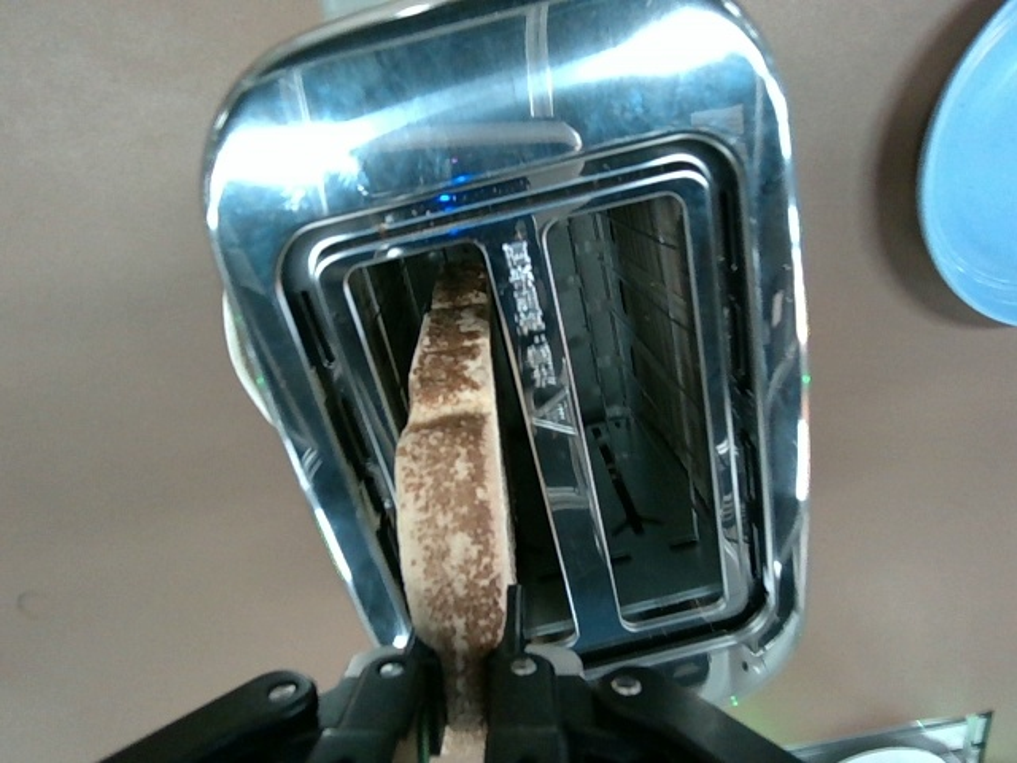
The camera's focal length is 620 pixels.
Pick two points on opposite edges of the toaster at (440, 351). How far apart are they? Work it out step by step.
Physical size ≈ 15.7 cm
Edges: (242, 351), (804, 351)
Apparent size = 804 − 242 = 562 px
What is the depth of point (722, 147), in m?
0.150
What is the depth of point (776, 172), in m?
0.154
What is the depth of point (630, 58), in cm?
14.0
